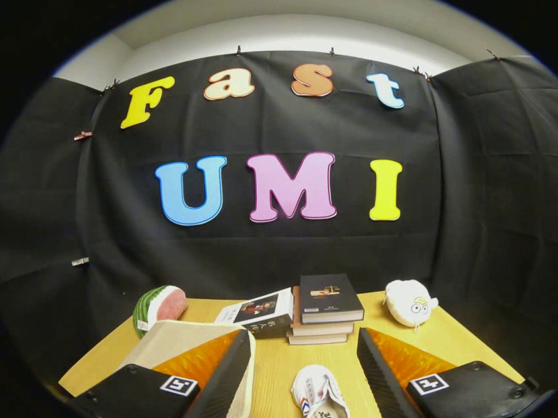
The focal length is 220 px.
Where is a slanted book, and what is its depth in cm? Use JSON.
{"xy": [330, 304], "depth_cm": 58.2}
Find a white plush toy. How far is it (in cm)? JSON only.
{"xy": [408, 300], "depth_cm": 60.0}
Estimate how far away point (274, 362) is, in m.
0.49
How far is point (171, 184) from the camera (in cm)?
80.9
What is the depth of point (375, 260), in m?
1.01
